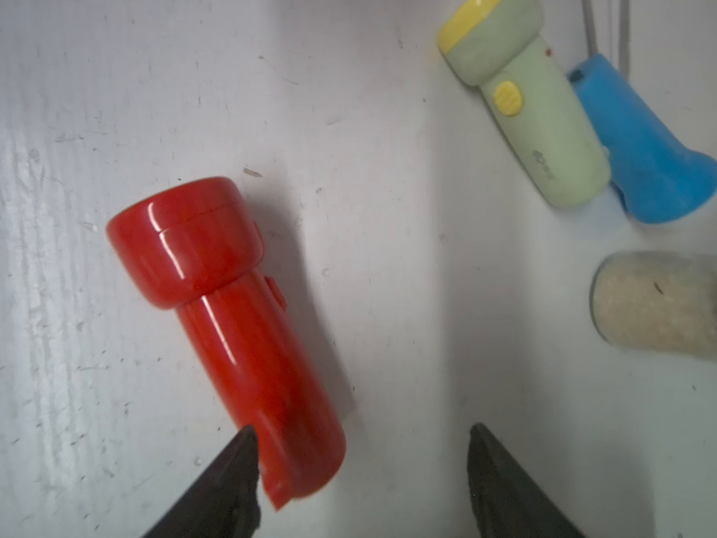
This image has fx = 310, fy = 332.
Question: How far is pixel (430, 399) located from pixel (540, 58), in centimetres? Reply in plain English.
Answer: That's roughly 17.3 centimeters.

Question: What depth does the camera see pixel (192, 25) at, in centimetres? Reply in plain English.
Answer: Roughly 13.7 centimeters.

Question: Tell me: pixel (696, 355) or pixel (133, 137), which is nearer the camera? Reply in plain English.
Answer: It's pixel (133, 137).

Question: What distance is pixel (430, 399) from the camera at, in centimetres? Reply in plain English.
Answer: Its depth is about 17.7 centimeters.

